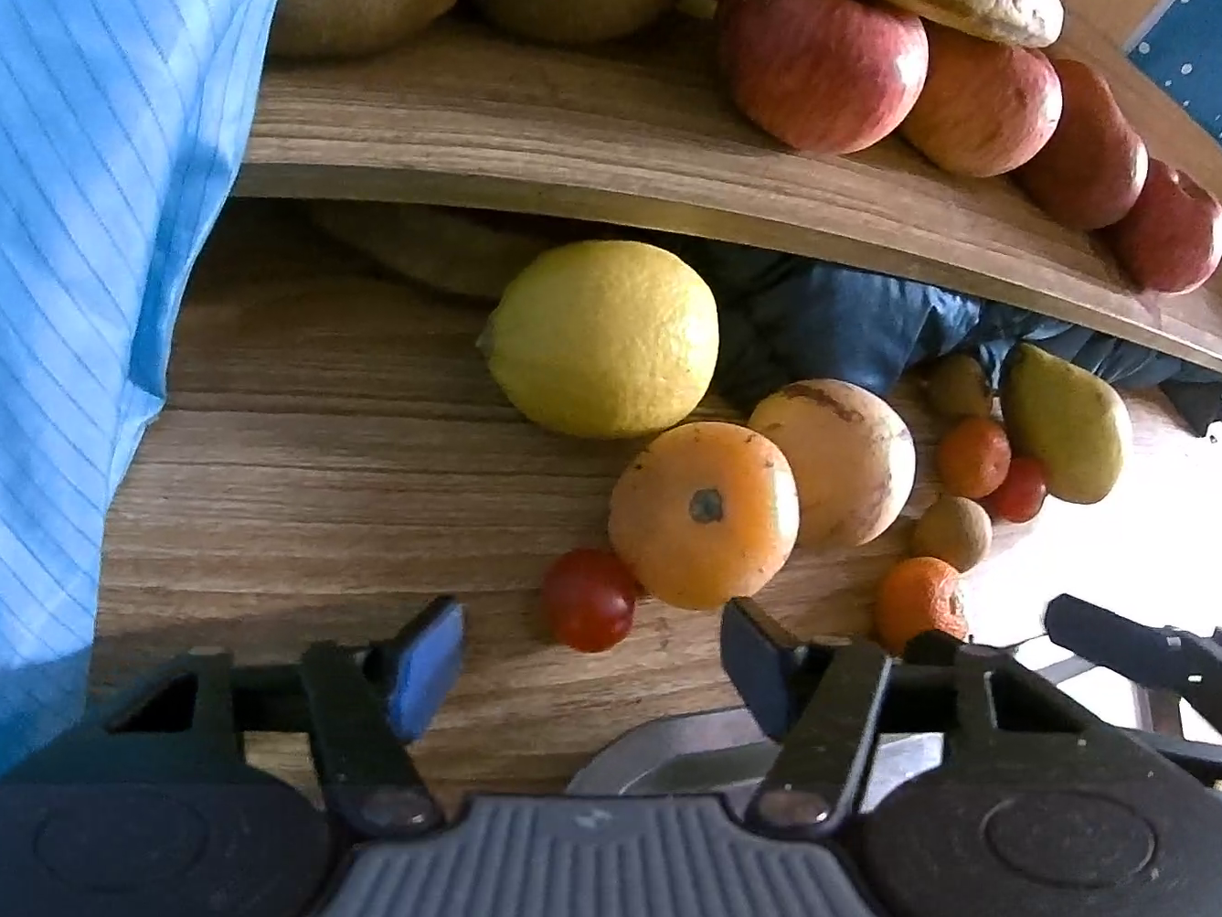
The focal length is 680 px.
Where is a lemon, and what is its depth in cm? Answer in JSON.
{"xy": [600, 342], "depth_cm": 16.2}
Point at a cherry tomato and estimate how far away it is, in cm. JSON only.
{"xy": [590, 593], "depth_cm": 16.1}
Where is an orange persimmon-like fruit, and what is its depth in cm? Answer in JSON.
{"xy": [703, 511], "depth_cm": 16.0}
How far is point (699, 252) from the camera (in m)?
0.19
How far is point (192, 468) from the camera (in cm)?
16.3
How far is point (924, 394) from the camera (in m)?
0.25
